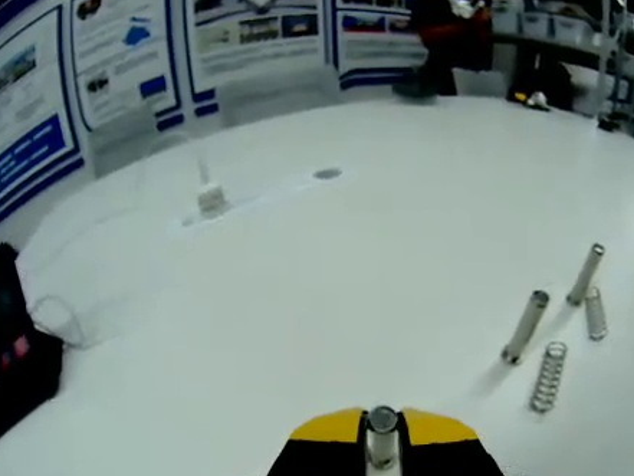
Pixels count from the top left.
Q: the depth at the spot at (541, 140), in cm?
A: 57.8 centimetres
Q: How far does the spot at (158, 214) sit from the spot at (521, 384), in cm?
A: 48.0 centimetres
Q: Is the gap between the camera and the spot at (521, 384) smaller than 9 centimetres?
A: no
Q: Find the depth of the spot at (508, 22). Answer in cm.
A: 171.3 centimetres
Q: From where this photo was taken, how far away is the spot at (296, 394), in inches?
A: 6.6 inches
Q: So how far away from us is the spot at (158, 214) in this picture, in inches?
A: 16.6 inches
